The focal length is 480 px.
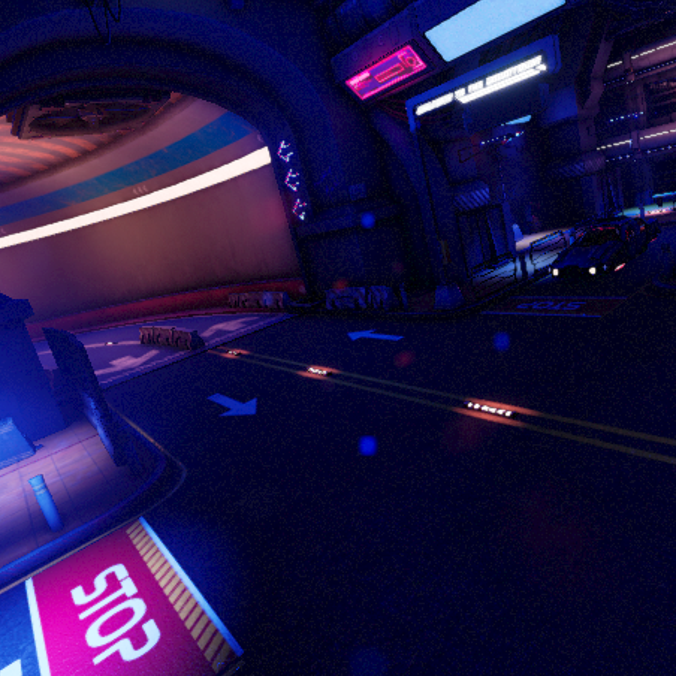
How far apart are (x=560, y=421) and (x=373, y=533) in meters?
4.01

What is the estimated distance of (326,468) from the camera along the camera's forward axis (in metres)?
9.05

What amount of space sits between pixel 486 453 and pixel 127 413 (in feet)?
38.2

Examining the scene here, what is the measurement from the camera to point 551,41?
1133 centimetres

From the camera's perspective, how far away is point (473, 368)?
1177 centimetres

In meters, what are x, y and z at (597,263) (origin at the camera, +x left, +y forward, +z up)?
(-8.67, 15.32, 2.50)

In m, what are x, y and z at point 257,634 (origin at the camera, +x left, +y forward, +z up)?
(0.92, 5.86, -3.47)

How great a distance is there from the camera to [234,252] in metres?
31.0

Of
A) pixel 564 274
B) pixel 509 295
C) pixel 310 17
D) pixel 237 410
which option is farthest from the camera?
pixel 310 17

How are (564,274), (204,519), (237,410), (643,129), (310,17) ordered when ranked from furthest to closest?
(643,129) → (310,17) → (564,274) → (237,410) → (204,519)

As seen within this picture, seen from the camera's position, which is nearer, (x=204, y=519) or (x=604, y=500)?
(x=604, y=500)

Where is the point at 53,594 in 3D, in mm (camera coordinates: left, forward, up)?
(4261, 7700, -3838)

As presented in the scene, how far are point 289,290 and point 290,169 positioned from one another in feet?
22.7

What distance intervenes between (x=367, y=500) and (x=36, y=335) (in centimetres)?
4213

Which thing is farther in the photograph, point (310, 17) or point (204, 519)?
point (310, 17)

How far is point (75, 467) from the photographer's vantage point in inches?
465

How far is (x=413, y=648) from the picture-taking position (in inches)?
201

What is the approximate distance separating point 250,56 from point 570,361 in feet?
55.6

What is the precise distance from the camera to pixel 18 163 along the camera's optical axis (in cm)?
3158

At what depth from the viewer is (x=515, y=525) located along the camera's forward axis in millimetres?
6348

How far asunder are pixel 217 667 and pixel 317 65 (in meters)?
20.4

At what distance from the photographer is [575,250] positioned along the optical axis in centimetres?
1654
